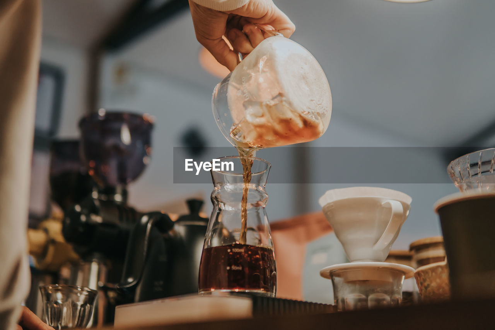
> How much length does the glass pitcher at (229,233) have (inches)?
6.2 inches.
> Can the hand, opened 5.5 inches, get around the glass pitcher at (229,233)? Answer yes or no.
Yes.
> Distance, the black kettle at (163,255) to the glass pitcher at (229,233) (inches)?
7.1 inches.
